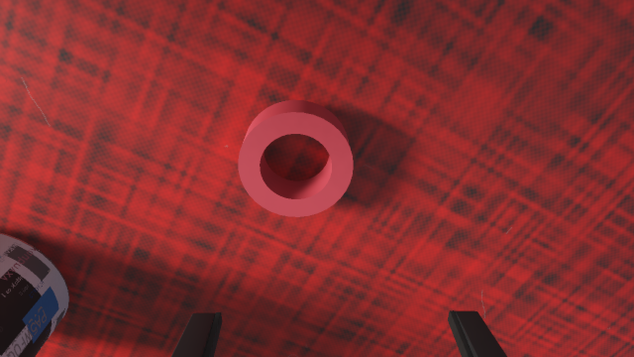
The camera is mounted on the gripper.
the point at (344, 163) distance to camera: 180 mm
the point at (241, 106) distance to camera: 187 mm
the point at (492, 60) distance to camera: 181 mm
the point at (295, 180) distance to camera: 204 mm
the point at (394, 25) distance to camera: 173 mm
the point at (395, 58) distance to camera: 179 mm
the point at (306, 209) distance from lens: 190 mm
